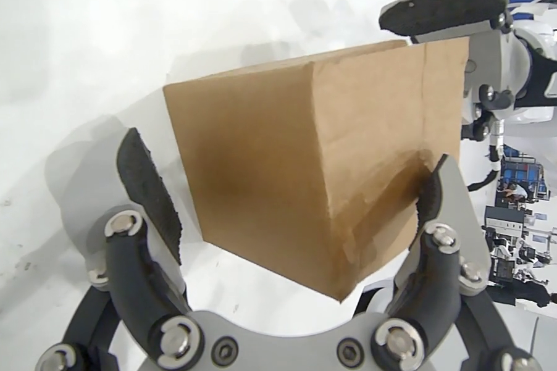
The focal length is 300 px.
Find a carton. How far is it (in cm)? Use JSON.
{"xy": [297, 158], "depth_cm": 8.8}
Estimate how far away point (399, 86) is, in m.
0.102
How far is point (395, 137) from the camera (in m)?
0.103
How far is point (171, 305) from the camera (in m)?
0.069
